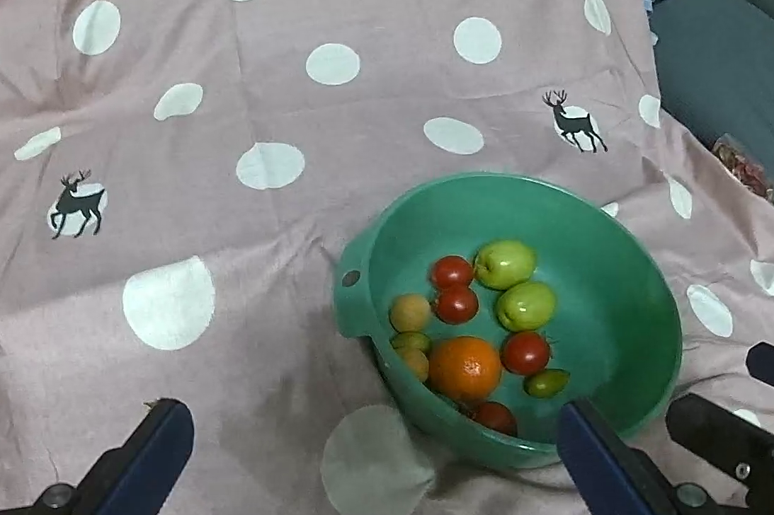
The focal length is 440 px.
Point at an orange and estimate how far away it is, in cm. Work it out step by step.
Position in the image: (462, 364)
Endpoints: (429, 368), (501, 371)
Size in pixels = √((501 - 429)² + (371 - 368)²) = 72 px
Actual size ≈ 4.4 cm
Depth = focal length · actual size / size in pixels = 440 · 4.4 / 72 = 26.9 cm
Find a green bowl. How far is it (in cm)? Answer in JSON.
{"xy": [612, 332], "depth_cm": 29.2}
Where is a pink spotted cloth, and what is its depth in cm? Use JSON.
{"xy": [246, 89], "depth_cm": 46.4}
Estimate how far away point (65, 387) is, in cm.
23.6
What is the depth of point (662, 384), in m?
0.205
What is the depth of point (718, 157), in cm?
48.3
